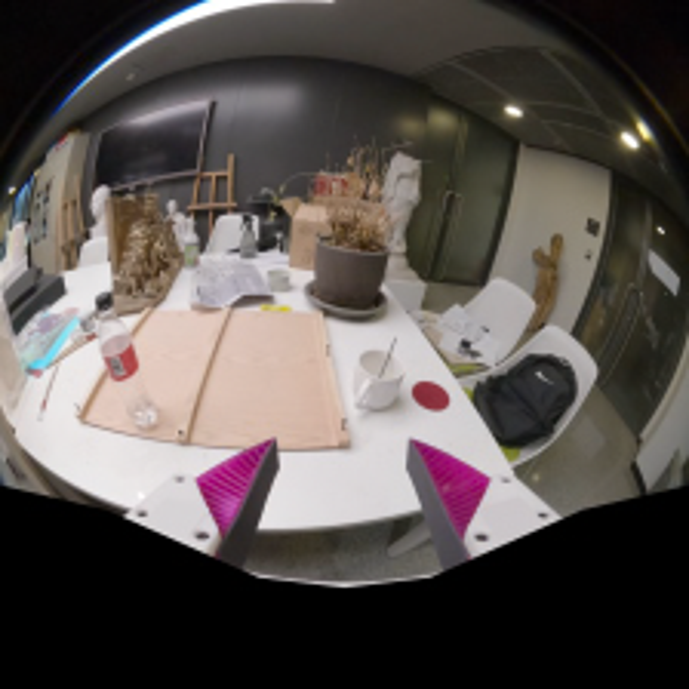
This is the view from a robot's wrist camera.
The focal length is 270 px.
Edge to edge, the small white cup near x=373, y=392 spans 8 centimetres.
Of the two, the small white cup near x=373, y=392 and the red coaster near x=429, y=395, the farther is the red coaster.
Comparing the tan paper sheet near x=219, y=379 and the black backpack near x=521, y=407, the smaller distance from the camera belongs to the tan paper sheet.
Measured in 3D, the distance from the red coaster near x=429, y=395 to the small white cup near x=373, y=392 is 16 centimetres.
